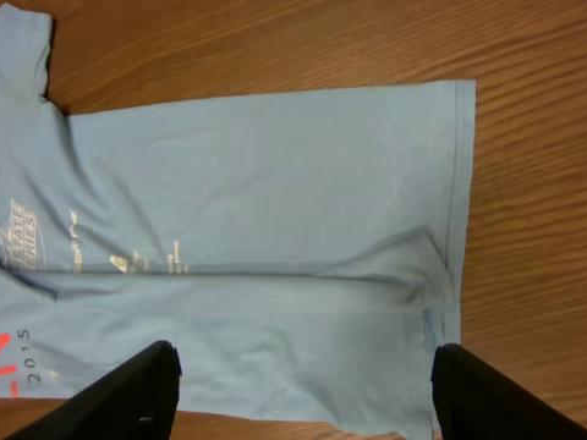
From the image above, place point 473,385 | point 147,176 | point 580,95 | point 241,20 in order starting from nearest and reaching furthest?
point 473,385 < point 580,95 < point 241,20 < point 147,176

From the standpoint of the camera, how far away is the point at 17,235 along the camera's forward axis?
1.414 ft

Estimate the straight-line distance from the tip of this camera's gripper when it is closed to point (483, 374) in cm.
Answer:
4.0

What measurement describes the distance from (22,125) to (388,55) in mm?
380

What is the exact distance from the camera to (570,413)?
1.022 ft

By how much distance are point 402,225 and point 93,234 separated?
0.306 meters

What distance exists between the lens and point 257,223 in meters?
0.367

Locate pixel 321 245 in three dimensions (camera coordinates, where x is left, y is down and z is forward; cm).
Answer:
(-2.5, 2.2, 35.4)

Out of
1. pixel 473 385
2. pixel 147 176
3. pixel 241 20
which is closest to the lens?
pixel 473 385

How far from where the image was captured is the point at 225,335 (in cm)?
38.0

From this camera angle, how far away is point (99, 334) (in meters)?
0.412

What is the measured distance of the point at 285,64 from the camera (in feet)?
1.164

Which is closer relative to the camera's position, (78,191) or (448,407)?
(448,407)

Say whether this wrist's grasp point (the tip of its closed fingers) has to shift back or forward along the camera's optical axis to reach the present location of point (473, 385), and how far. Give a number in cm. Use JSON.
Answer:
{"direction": "back", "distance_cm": 2.3}

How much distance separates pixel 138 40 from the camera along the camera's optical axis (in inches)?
15.28

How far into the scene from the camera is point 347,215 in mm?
347

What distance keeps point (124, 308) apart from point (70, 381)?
0.351ft

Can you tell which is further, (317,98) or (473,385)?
(317,98)

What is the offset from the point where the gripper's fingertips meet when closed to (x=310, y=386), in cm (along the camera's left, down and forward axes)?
(-1.3, 11.9, 26.8)

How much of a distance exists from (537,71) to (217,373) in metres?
0.385

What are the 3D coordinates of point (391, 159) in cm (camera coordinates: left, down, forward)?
(-8.4, -5.2, 33.6)

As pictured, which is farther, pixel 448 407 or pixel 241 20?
pixel 241 20

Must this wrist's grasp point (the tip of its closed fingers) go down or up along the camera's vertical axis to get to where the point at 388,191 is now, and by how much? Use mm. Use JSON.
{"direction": "up", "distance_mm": 59}

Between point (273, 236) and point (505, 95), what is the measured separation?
22.7 cm

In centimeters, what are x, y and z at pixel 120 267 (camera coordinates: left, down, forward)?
(17.4, 4.7, 40.4)

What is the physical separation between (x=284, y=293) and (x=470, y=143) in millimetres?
206

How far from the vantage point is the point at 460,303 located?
328mm
